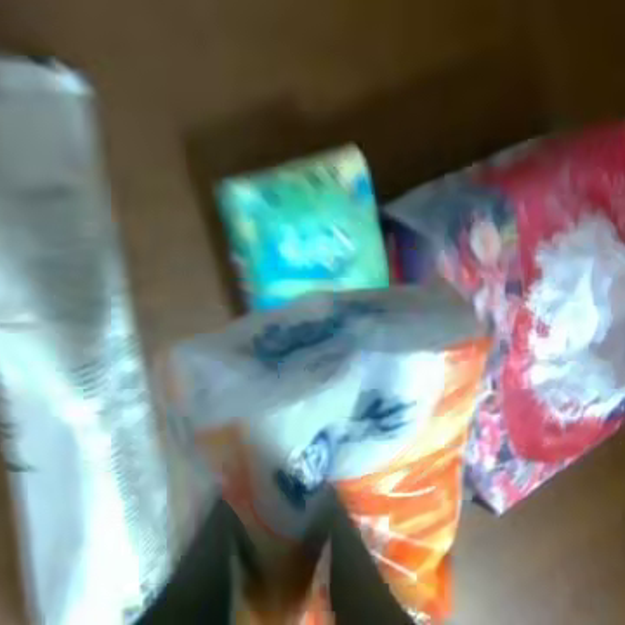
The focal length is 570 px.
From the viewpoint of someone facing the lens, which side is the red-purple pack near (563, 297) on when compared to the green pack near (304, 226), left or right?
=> left
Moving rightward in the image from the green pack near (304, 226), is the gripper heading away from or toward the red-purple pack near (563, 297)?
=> toward
